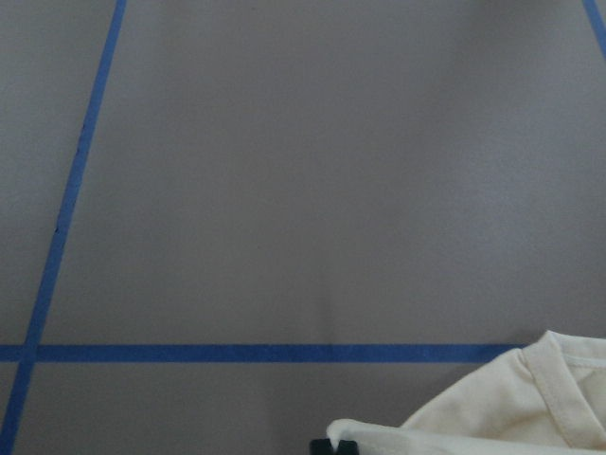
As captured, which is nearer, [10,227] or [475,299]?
[475,299]

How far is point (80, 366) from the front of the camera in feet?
0.743

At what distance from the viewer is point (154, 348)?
228 mm

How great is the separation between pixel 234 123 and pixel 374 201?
0.106 meters

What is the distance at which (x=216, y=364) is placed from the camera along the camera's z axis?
22.1cm

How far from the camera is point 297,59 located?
0.307 metres

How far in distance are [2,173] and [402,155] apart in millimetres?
258

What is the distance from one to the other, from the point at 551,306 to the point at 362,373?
10.1 cm

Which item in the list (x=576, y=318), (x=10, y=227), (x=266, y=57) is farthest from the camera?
(x=266, y=57)

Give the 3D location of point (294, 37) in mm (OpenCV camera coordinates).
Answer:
(-7, -138, 316)

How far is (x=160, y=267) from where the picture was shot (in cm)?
24.7

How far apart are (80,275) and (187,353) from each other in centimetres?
8.1

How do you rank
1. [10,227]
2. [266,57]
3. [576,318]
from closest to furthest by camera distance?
[576,318]
[10,227]
[266,57]

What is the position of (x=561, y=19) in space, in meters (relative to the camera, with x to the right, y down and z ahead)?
(0.177, -0.145, 0.301)

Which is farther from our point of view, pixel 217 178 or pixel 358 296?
pixel 217 178

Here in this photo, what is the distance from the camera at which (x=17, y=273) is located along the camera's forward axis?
25.4 centimetres

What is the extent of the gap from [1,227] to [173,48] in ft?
0.549

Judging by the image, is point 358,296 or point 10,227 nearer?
point 358,296

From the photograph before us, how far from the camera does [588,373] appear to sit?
0.675 ft

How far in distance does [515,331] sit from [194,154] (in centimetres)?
20.9

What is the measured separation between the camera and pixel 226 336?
22.7 centimetres

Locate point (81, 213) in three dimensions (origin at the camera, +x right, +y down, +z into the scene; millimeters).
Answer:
(-135, -10, 268)

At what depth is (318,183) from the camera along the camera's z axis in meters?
0.262
